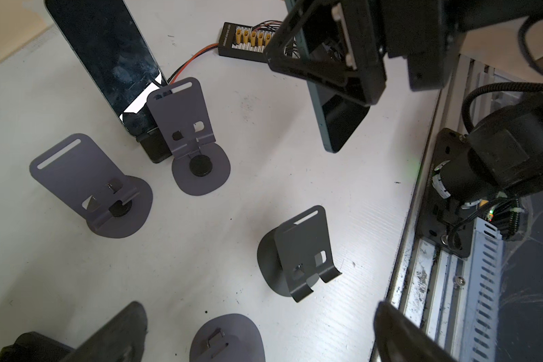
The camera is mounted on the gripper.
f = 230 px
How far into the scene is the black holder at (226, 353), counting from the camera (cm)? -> It's roughly 18.1 cm from the lens.
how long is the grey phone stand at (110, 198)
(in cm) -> Best guess, 12.9 cm.
